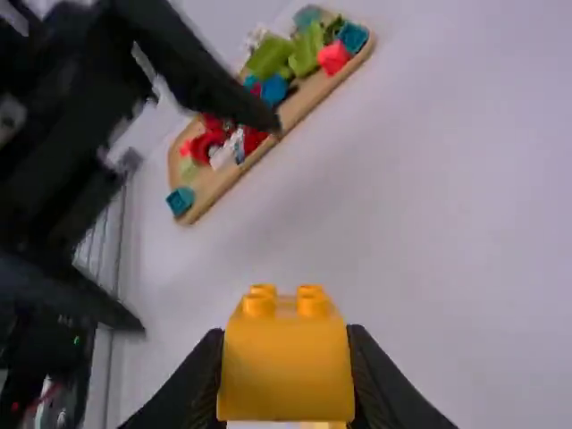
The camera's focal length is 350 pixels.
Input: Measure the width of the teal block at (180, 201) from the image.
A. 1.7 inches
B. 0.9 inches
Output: A.
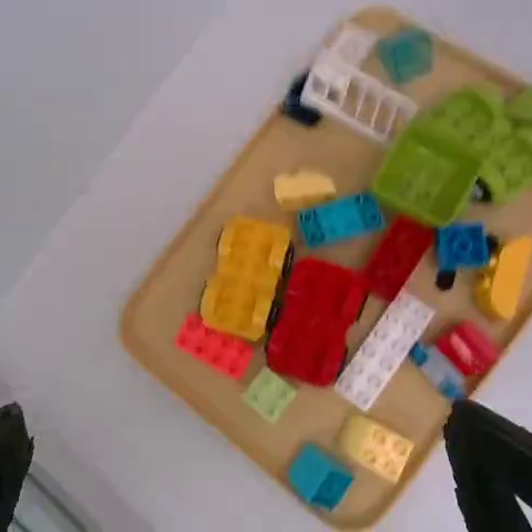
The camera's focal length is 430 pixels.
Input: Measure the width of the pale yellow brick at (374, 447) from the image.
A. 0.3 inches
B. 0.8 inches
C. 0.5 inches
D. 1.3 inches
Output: D.
